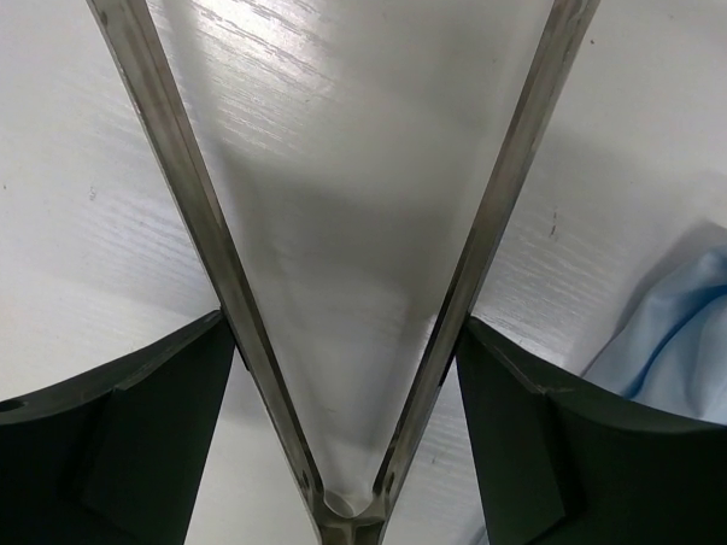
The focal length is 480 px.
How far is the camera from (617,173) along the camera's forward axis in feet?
0.420

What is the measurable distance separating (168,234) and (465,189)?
0.086m

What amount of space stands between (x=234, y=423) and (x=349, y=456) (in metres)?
0.044

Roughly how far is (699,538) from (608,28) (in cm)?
11.0

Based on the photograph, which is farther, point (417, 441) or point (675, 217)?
point (417, 441)

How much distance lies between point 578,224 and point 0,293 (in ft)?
0.579

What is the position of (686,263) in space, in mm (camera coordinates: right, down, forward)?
(91, -3, 133)

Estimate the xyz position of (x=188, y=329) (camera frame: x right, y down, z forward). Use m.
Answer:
(-0.046, 0.015, 0.124)

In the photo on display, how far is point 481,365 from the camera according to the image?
0.384 feet

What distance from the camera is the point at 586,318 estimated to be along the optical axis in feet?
0.487

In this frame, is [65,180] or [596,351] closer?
[65,180]

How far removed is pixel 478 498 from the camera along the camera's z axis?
18.5 centimetres

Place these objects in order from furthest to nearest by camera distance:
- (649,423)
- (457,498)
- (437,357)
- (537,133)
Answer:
(457,498) > (437,357) > (537,133) > (649,423)

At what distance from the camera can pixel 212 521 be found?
0.193m

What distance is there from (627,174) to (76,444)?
0.455 ft

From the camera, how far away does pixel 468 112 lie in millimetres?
121

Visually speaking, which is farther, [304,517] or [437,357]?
[304,517]

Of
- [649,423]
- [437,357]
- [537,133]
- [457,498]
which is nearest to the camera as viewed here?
[649,423]

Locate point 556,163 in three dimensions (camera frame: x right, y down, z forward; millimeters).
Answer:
(52, -29, 127)

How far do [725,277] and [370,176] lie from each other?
0.098m

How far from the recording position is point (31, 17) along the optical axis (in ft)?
0.368

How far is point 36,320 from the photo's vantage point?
15.0 cm

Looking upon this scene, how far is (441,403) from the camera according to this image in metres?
0.165
